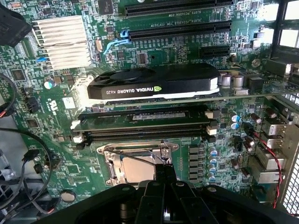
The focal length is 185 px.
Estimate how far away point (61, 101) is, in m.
0.206
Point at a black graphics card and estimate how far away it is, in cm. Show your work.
Location: (154, 84)
Endpoints: (87, 86), (217, 78)
Size in the image = sqrt((217 - 87)^2 + (86 - 78)^2) = 130 px
True size: about 8.7 cm
Distance = focal length * true size / size in the image = 185 * 8.7 / 130 = 12.4 cm
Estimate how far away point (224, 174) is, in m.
0.242
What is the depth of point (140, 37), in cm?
16.2
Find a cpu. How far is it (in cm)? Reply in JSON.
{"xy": [134, 169], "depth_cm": 23.4}
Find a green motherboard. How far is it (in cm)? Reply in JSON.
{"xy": [61, 117], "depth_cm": 21.5}
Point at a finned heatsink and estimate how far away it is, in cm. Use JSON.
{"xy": [63, 41], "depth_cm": 16.9}
